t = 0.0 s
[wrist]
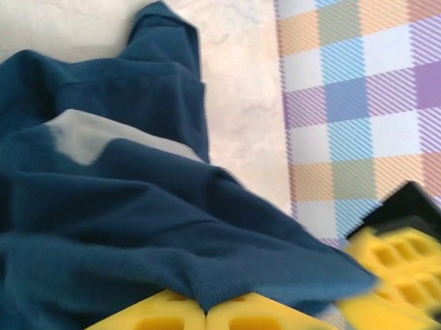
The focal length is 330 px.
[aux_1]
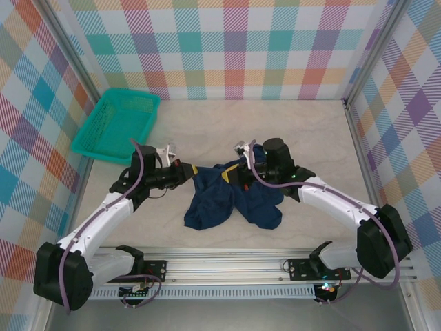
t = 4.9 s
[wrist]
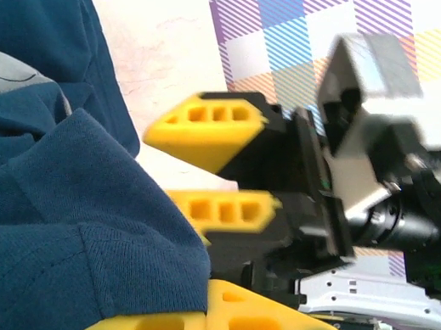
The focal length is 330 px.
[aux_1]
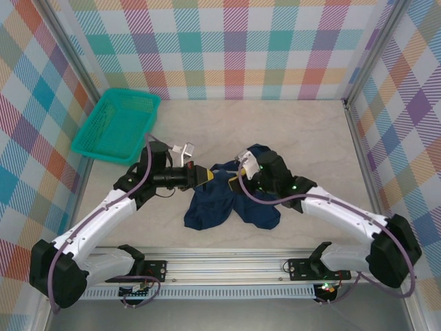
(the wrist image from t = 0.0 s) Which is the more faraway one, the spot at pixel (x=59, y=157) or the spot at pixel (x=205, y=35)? the spot at pixel (x=205, y=35)
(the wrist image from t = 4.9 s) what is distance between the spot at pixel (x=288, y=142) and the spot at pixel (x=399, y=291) 13.8 in
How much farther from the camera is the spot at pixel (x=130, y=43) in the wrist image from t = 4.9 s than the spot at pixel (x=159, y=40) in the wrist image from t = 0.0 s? 4.0 in
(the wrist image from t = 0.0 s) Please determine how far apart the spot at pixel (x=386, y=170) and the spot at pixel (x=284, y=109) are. 10.4 in
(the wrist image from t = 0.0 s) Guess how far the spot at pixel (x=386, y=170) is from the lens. 28.1 in
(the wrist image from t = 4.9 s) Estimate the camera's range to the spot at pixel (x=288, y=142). 7.5 in
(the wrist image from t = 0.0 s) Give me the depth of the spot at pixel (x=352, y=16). 29.1 in
